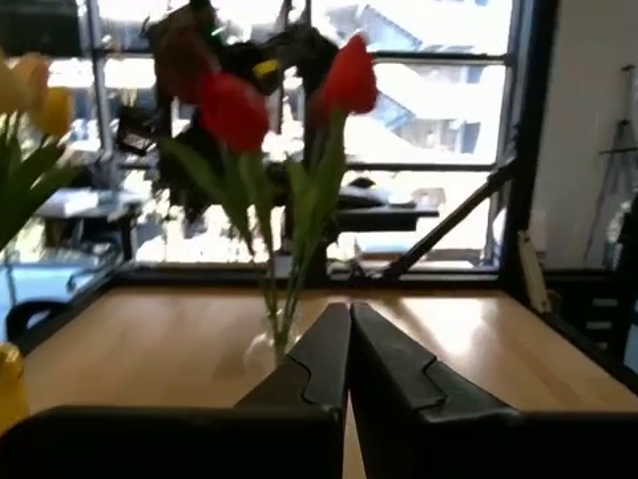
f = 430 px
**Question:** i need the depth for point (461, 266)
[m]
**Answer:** 0.870 m

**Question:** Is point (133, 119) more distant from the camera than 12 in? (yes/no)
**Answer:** yes

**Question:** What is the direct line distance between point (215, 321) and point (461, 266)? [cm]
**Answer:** 50.3 cm

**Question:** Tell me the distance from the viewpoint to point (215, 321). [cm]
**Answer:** 63.7 cm

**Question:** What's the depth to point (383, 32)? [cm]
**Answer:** 335.4 cm

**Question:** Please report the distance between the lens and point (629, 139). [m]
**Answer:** 3.369 m

